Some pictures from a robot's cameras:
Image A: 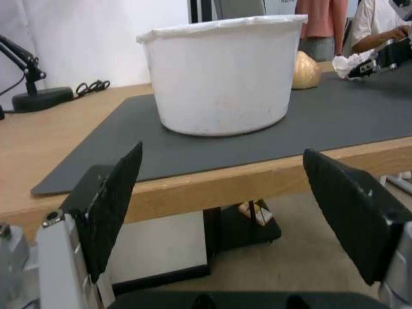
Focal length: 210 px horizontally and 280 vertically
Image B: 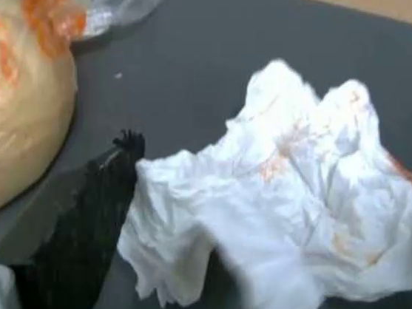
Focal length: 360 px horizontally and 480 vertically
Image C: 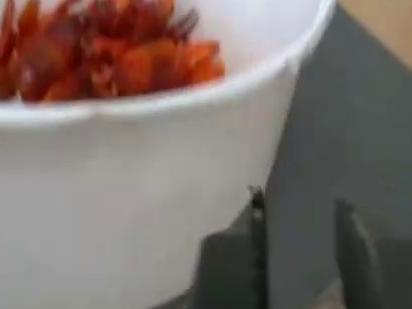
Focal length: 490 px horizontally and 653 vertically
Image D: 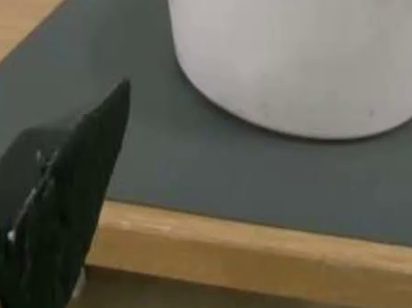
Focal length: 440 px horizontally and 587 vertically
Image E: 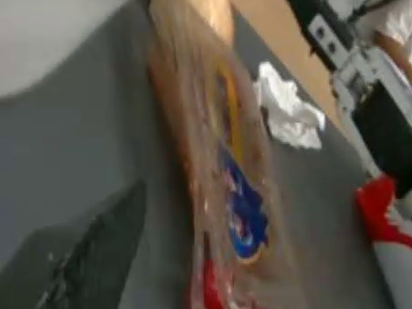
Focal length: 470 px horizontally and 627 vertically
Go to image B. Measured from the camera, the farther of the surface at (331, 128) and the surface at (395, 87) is the surface at (395, 87).
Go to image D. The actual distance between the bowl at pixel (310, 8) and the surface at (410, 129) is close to 10.5 cm.
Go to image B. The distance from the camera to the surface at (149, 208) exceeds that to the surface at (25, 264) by 4.2 cm.
